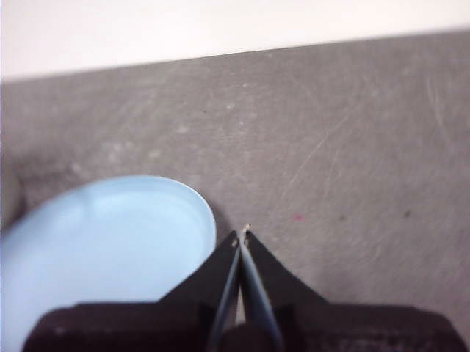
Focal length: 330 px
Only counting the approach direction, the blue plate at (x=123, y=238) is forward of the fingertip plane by fifteen centimetres.
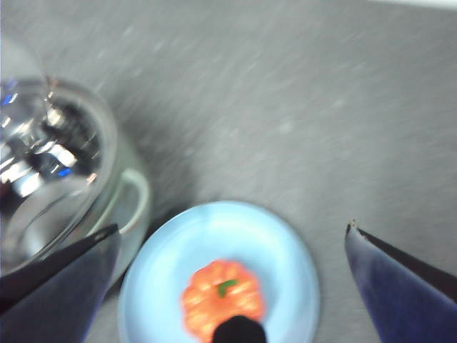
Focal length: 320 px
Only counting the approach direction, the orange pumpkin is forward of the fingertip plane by twelve centimetres.
